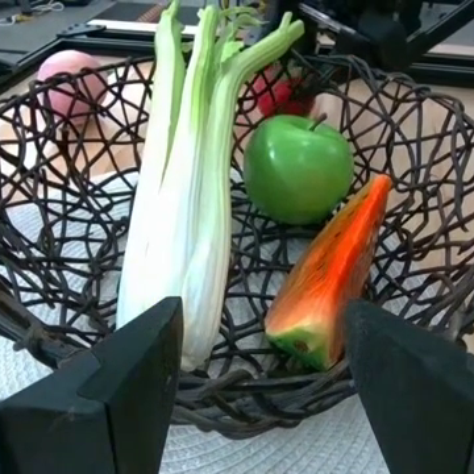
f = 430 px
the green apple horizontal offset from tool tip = 38 millimetres to the right.
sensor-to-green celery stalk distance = 225 millimetres.
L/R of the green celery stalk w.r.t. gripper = Left.
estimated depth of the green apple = 290 millimetres.
